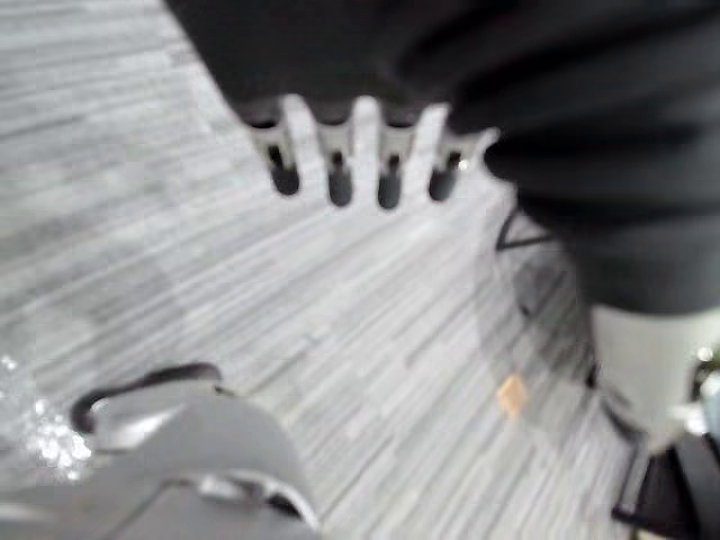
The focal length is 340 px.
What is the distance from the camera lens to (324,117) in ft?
0.370

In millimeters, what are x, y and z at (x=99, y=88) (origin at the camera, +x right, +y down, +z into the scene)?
(-343, -244, 430)

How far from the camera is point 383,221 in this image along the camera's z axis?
727 mm

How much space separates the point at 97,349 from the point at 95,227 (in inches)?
5.86

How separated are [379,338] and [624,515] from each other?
134.7cm

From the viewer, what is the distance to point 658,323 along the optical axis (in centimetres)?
10.6

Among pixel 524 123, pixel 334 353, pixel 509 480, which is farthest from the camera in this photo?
pixel 509 480

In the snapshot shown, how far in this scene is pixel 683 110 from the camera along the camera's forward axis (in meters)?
0.054

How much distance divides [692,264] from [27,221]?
56.6 cm

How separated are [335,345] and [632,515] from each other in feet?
4.752

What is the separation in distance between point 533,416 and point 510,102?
113.7 centimetres

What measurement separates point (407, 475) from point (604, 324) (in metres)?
0.675

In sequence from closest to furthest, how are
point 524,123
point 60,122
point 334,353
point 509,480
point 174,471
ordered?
1. point 524,123
2. point 174,471
3. point 60,122
4. point 334,353
5. point 509,480

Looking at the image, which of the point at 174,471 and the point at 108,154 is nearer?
the point at 174,471

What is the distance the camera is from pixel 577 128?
2.54 inches

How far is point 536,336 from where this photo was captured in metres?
1.082

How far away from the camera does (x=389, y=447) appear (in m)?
0.666

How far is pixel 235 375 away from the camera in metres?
0.499

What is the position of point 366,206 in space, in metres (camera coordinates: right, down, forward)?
(-0.007, -0.154, 0.701)

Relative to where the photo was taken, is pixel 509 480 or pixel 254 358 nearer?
pixel 254 358

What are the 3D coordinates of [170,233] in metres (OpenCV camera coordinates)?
(-0.273, -0.065, 0.467)

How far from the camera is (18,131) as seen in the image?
382 mm
